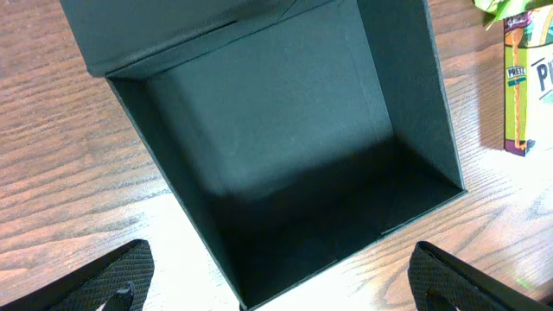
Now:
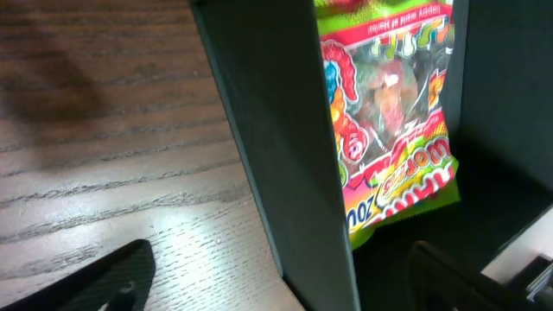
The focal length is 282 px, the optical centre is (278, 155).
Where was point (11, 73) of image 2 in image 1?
[87, 132]
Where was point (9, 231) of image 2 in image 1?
[96, 207]
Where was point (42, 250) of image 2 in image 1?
[111, 217]
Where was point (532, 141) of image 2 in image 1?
[436, 120]
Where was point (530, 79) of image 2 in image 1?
[416, 71]
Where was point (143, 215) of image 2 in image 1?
[158, 198]
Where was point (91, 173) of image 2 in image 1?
[127, 176]
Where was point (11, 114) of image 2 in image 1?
[90, 150]
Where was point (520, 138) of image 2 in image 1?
[430, 119]
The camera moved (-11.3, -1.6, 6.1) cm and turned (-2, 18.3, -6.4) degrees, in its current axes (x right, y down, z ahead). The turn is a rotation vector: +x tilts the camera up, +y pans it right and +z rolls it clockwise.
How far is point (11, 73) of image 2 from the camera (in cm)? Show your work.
Match in image 1: (87, 132)
Lens distortion: small
Without the rotation = (87, 132) rotated by (2, -18.3, 6.4) degrees = (-83, 77)
Disparity in x = -83 - 11 = -94 px
Pixels from centre = -83 - 278 = -361 px
Depth = (focal length · move right - pixels from centre · move ahead) / disparity = (282 · (-11.3) - (-361) · 6.1) / (-94) = (-3186.6 - (-2202.1)) / (-94) = -984.5 / (-94) = 10.5 cm
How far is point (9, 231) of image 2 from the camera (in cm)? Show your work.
Match in image 1: (96, 207)
Lens distortion: small
Without the rotation = (96, 207) rotated by (2, -18.3, 6.4) degrees = (-77, 179)
Disparity in x = -77 - 9 = -86 px
Pixels from centre = -77 - 278 = -355 px
Depth = (focal length · move right - pixels from centre · move ahead) / disparity = (282 · (-11.3) - (-355) · 6.1) / (-86) = (-3186.6 - (-2165.5)) / (-86) = -1021.1 / (-86) = 11.9 cm
